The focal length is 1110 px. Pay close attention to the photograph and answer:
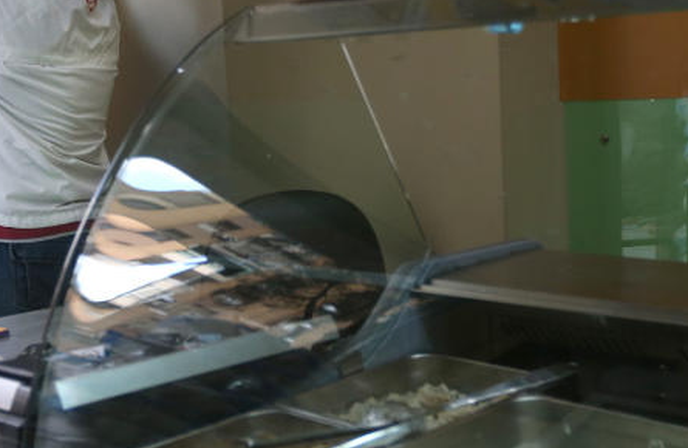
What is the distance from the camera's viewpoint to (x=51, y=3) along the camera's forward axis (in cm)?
249

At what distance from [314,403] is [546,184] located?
0.44 m

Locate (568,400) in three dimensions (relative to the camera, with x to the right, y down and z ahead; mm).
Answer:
(248, 198, 1281)

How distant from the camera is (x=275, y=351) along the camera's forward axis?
4.47 feet

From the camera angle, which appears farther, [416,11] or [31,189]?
[31,189]

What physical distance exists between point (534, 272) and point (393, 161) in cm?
24

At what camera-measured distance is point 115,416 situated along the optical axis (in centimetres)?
121

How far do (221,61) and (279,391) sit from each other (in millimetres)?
408

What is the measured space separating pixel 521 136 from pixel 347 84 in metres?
0.24

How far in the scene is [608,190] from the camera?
1432 millimetres

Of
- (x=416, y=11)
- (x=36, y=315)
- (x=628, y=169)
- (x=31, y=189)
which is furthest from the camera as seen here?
(x=31, y=189)

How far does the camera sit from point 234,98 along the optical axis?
1422 millimetres

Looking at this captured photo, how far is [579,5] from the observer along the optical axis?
1.07 m

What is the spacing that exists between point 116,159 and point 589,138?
60 centimetres

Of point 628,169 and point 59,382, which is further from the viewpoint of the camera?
point 628,169

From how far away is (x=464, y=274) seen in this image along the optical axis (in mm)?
1502

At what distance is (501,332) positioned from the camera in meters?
1.44

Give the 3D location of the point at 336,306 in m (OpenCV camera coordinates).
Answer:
(-0.01, 0.11, 1.46)

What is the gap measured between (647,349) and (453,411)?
0.76 ft

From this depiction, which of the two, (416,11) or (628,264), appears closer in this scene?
(416,11)

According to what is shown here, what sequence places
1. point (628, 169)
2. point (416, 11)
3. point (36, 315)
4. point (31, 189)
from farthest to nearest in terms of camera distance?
point (31, 189), point (36, 315), point (628, 169), point (416, 11)

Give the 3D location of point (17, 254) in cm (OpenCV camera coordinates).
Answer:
(-77, 7, 257)

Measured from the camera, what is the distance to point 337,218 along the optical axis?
1.53m
